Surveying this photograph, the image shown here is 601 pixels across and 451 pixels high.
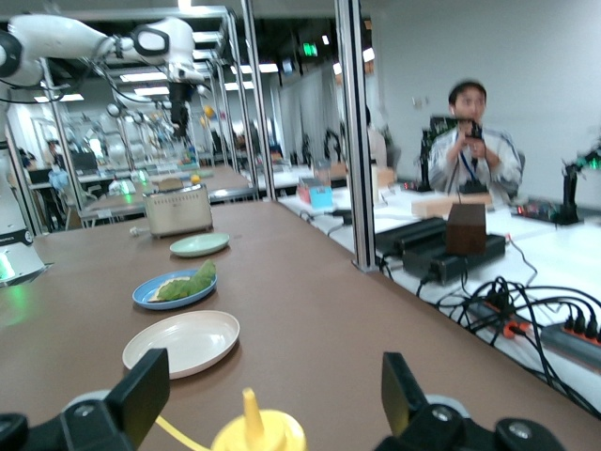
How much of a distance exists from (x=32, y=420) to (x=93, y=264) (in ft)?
2.530

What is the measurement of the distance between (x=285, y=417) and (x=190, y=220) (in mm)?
1287

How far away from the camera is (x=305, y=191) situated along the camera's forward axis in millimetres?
1839

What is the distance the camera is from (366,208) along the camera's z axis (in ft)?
2.879

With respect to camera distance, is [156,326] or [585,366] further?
[156,326]

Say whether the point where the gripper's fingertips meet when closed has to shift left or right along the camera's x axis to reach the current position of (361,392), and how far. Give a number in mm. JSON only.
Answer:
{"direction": "right", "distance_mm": 91}

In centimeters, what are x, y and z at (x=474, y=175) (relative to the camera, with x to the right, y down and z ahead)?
(91.8, -27.7, 193.2)

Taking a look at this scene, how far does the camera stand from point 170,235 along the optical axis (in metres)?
1.454

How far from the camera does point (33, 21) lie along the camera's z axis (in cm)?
102.5

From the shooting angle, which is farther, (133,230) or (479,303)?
(133,230)

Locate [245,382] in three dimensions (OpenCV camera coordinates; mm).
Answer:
(-85, 232, 539)

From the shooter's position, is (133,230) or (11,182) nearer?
(11,182)

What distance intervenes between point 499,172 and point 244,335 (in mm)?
1820

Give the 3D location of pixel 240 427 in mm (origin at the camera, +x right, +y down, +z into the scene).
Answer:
(-41, 133, 238)

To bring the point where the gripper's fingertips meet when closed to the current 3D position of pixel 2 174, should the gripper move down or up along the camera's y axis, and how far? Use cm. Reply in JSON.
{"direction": "up", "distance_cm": 21.8}

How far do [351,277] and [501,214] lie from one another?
28.11 inches

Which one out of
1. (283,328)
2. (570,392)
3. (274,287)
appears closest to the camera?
(570,392)

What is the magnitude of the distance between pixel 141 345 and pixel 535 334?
645 mm

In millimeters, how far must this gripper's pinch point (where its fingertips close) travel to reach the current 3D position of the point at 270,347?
485

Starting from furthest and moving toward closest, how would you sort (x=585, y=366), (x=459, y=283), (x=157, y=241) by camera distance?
(x=157, y=241) → (x=459, y=283) → (x=585, y=366)

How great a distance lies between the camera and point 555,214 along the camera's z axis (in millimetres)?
1128

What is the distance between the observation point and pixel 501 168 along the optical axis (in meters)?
1.970

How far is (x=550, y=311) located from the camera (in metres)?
0.630

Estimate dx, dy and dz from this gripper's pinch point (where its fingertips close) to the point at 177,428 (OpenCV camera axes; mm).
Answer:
(-150, 201, 301)

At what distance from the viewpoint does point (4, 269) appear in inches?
42.29

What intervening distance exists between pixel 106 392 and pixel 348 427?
374 millimetres

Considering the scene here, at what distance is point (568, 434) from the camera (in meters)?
0.399
